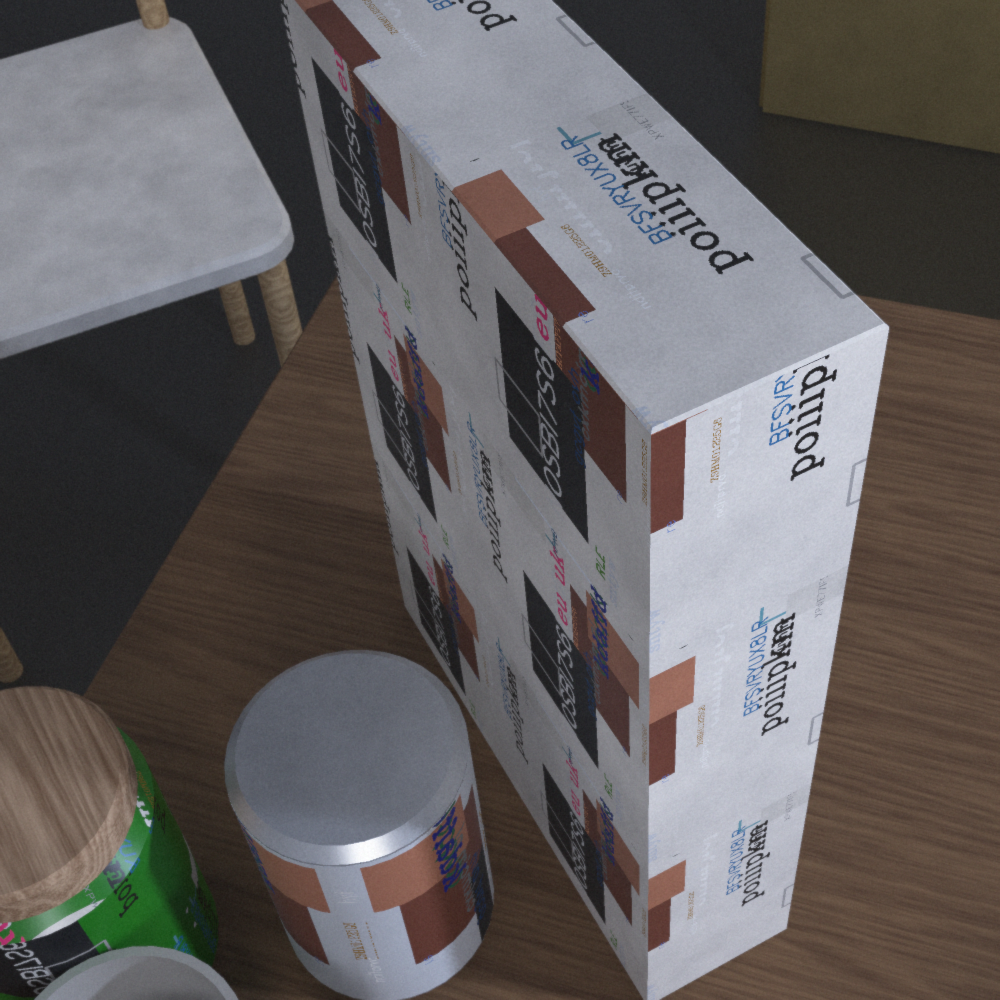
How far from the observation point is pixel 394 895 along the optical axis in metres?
0.457

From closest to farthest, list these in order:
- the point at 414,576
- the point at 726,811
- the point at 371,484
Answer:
the point at 726,811, the point at 414,576, the point at 371,484

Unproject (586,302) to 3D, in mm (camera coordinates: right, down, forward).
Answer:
(18, -41, 315)

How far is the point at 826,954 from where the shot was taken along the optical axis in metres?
0.519

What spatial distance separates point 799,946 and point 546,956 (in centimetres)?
8.6

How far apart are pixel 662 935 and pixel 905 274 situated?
1594 millimetres

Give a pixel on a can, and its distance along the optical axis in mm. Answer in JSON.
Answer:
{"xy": [365, 821], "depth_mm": 441}

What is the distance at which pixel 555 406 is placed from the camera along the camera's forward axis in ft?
1.108

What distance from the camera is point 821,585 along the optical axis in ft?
1.202

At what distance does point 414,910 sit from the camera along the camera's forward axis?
47.0 centimetres

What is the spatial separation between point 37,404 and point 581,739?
159.0 centimetres

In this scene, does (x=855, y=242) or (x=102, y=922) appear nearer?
(x=102, y=922)

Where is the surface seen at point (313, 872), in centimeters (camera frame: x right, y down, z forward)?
(-5.4, 10.8, 44.2)

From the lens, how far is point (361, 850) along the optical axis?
43.7 cm

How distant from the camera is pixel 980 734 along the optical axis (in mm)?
568

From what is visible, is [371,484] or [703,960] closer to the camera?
[703,960]

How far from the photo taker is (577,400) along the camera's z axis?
32.2 cm

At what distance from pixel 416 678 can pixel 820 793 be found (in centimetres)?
17.5
